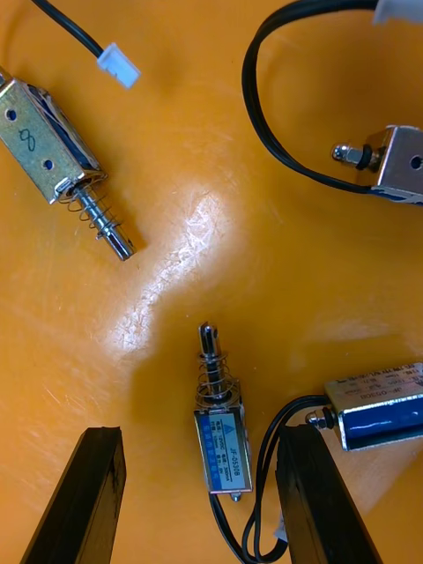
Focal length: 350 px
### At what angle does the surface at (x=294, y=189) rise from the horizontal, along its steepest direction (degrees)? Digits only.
0

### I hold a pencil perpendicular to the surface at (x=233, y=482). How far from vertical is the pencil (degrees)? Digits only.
2

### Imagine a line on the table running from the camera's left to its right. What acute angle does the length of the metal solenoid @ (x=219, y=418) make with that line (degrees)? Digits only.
82

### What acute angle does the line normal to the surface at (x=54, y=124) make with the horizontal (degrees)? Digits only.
5

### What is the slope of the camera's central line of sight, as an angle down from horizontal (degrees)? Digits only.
75

